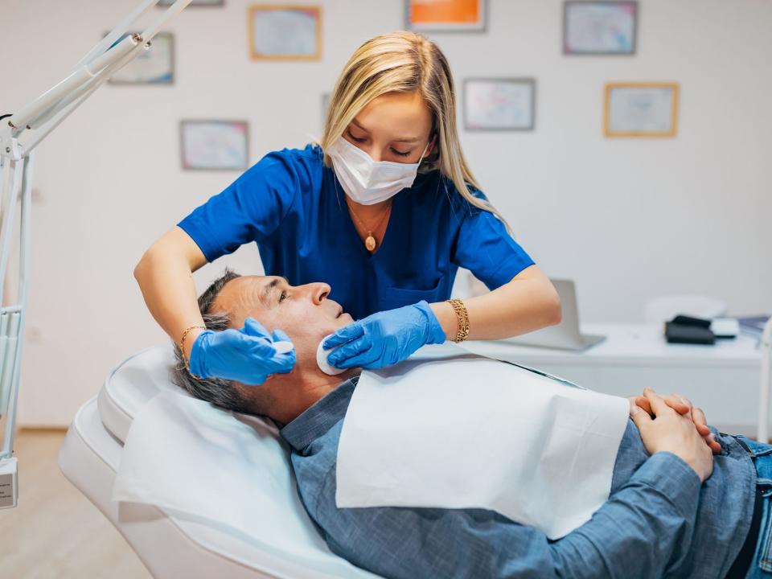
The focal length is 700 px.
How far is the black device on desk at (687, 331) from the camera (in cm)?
246.5
